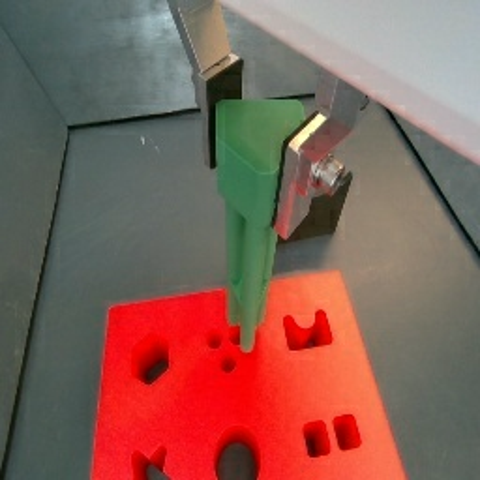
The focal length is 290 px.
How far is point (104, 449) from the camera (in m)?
0.22
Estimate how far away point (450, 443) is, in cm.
27.1
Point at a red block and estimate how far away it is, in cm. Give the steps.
Pixel: (188, 394)
Endpoints: (102, 375), (372, 375)
Size in pixels = 372 − 102 = 270 px
Actual size ≈ 23.0 cm
Depth = focal length × actual size ÷ size in pixels = 290 × 23.0 ÷ 270 = 24.7 cm
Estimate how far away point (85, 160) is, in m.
0.45
